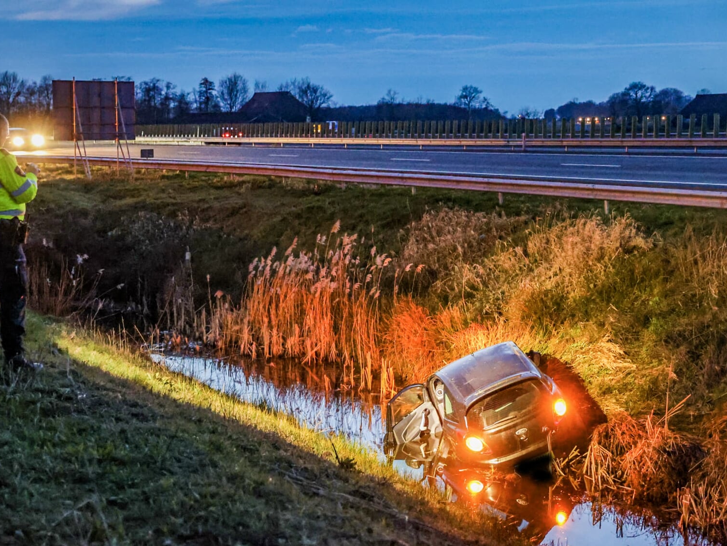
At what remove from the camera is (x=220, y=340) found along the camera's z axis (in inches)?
623

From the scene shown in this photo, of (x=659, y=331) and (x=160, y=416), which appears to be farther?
(x=659, y=331)

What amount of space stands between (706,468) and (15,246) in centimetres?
735

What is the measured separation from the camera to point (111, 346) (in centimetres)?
1302

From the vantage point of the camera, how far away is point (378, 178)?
20.8m

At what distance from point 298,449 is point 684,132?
2656 centimetres

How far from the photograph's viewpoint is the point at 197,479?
5799mm

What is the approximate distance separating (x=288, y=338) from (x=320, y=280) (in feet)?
4.10

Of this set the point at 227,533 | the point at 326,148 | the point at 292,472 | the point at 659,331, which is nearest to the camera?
the point at 227,533

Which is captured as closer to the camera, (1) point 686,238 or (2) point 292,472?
(2) point 292,472

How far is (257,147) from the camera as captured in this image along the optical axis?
40111 mm

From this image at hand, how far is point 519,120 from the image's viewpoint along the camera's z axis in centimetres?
3765

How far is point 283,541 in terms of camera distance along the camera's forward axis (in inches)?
204

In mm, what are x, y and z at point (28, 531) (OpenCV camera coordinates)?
(-1859, 1433, 4732)

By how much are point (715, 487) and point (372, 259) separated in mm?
9644

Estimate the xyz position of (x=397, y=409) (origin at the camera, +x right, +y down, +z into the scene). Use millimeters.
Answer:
(444, 1777, 11270)

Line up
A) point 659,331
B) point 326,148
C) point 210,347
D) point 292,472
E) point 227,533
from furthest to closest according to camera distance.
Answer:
point 326,148, point 210,347, point 659,331, point 292,472, point 227,533

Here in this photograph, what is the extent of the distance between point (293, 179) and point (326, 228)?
17.8 ft

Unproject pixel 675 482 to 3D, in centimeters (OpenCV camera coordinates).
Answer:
(342, 230, 966)

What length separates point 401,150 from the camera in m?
33.6

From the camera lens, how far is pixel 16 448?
19.1 ft

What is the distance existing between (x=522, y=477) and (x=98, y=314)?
12296mm

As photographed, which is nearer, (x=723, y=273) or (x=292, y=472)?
(x=292, y=472)
